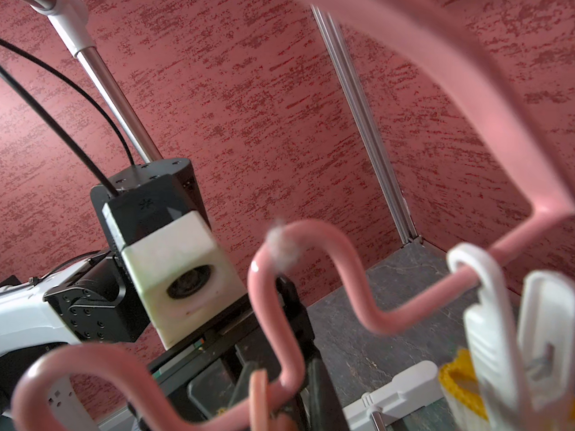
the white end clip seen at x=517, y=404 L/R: right
